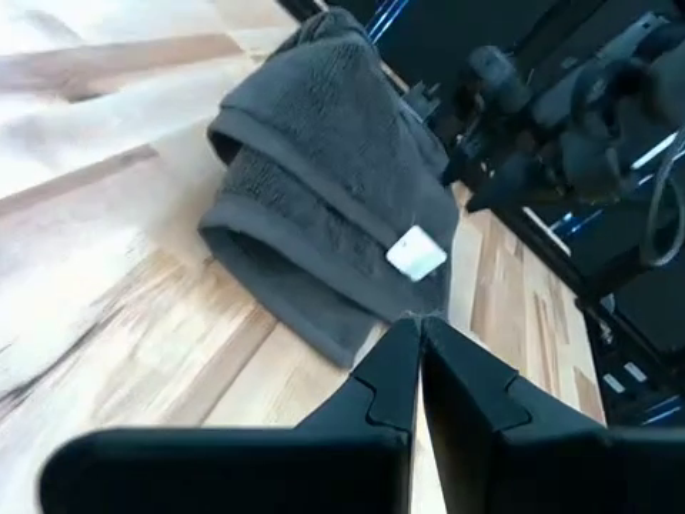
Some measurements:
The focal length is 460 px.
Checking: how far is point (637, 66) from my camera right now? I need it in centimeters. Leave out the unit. 30.7
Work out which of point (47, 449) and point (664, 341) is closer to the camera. point (47, 449)
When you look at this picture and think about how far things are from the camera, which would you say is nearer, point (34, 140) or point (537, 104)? point (34, 140)
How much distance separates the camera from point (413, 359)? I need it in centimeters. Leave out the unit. 8.0
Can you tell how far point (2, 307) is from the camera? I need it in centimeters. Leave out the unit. 21.7
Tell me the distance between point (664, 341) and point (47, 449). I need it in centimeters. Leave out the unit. 106.7
